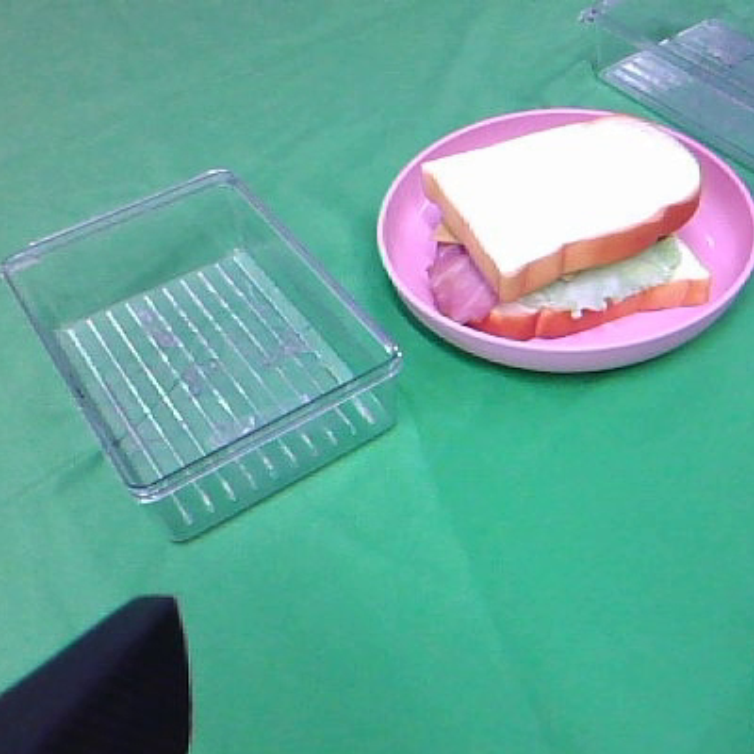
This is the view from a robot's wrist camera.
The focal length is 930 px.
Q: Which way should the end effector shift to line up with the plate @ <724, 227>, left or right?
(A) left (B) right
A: (B)
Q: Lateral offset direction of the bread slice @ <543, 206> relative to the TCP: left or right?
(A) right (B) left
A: (A)
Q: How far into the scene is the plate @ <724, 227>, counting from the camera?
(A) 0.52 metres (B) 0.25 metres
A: (A)
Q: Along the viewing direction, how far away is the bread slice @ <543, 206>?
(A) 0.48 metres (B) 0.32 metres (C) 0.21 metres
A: (A)
